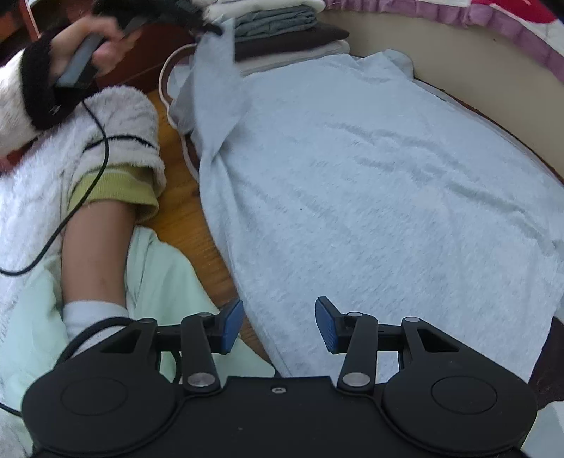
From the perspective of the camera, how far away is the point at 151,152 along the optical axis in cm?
26.7

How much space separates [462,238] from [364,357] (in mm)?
223

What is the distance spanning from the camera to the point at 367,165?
0.29m

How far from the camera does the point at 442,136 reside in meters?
0.31

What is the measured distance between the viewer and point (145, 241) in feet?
0.78

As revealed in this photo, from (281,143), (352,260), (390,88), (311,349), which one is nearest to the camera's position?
(311,349)

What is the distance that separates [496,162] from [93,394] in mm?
462

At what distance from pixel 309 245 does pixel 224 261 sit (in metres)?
0.08

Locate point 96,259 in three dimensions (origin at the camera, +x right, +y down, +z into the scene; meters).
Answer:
(-0.161, 0.012, 0.193)

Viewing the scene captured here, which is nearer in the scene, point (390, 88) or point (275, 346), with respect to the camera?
point (275, 346)

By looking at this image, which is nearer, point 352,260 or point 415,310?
point 415,310

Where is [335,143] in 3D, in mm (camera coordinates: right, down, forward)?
(76, -137, 326)

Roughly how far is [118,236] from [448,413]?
264 mm

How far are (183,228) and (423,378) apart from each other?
0.897 ft

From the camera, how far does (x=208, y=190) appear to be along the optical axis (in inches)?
11.01

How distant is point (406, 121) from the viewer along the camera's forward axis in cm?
34.4

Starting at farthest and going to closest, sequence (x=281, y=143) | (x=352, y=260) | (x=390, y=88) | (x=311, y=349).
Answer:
(x=390, y=88) → (x=281, y=143) → (x=352, y=260) → (x=311, y=349)

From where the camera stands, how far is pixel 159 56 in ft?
2.04

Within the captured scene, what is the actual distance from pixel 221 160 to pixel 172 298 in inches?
7.49

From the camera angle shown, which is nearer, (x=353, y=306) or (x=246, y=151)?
(x=353, y=306)

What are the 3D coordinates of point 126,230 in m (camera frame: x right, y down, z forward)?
(-0.151, -0.015, 0.230)

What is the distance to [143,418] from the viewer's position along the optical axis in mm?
40

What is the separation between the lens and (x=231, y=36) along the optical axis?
268 millimetres
